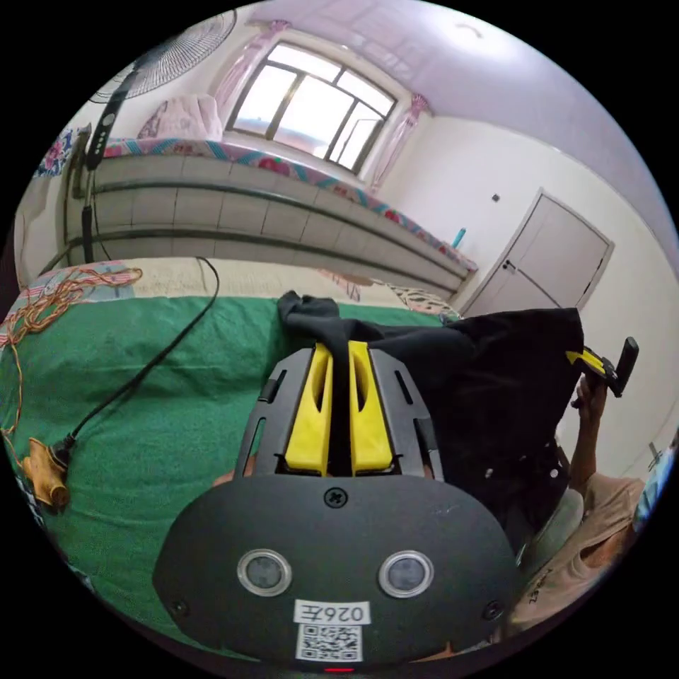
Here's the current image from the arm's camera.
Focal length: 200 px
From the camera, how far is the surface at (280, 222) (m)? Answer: 0.913 m
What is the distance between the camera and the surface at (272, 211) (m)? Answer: 0.850 m
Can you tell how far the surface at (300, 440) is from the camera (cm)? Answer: 6.8 cm
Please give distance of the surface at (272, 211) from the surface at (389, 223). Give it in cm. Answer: 78.8 cm
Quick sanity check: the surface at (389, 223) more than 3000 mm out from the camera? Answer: nope
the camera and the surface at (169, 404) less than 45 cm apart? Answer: yep
